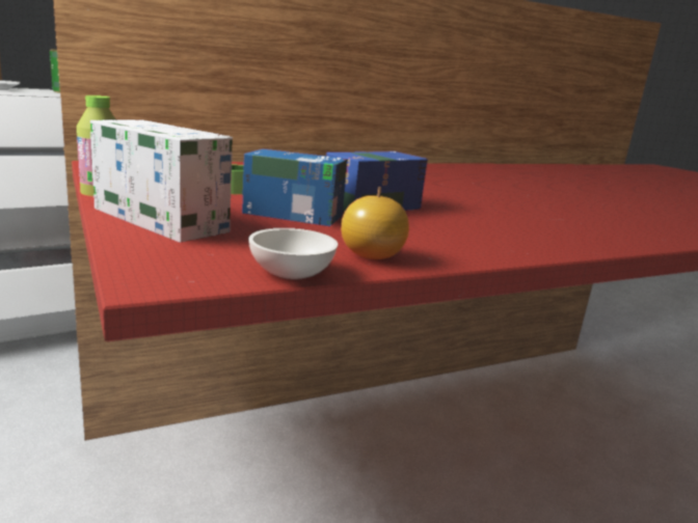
> Which has the lower depth value, the point at (153, 504) or the box seen at (294, 186)? Use a full sentence.
In the comparison between the point at (153, 504) and the box seen at (294, 186), the closer to the camera is the box seen at (294, 186).
> I want to know how far the box seen at (294, 186) is from the point at (307, 144). Use a full sentence.
The segment joining the box seen at (294, 186) and the point at (307, 144) has a length of 62.3 cm.
> So is the point at (165, 28) further from the camera than 170 cm, would you say?
nope
